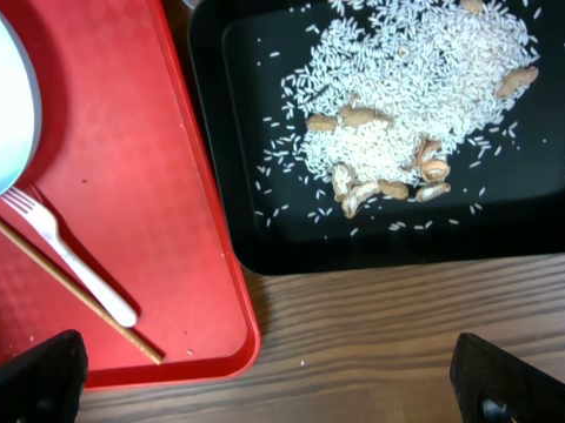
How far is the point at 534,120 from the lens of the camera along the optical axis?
0.252 meters

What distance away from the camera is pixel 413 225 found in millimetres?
285

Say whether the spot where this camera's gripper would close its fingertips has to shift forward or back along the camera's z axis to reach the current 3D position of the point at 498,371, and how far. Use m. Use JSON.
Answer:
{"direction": "back", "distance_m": 0.017}

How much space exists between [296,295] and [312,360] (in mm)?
66

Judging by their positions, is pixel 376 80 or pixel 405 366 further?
pixel 405 366

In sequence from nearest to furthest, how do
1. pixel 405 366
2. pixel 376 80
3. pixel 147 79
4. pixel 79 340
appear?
pixel 79 340, pixel 376 80, pixel 147 79, pixel 405 366

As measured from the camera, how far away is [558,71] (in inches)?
9.50

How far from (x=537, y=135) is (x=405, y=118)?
0.280 ft

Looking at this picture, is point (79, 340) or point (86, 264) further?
point (86, 264)

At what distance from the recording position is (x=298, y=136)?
27.6 centimetres

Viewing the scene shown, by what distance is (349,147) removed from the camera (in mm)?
272

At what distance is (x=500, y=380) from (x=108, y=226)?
313 millimetres

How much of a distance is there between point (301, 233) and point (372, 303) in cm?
8.2

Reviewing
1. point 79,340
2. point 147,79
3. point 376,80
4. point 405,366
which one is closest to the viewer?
point 79,340

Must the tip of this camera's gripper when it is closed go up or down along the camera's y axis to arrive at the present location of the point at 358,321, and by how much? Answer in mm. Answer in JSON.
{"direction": "down", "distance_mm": 56}

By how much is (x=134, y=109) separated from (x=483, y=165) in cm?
25.5

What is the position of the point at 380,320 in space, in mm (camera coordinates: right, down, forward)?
(80, 89, 315)

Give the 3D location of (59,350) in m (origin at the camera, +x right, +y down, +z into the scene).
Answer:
(-0.049, 0.031, 0.082)

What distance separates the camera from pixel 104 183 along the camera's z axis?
311 millimetres

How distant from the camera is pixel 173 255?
323mm

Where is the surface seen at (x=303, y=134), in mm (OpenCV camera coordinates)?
(15, -55, 275)

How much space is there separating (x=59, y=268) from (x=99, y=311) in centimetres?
5.5

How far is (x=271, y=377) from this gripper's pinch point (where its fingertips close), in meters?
0.281

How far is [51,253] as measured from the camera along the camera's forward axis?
0.340m

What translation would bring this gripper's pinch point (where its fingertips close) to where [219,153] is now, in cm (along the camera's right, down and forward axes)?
(-4.1, -7.5, 17.2)

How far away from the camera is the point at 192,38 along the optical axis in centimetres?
23.4

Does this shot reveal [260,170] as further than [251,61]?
Yes
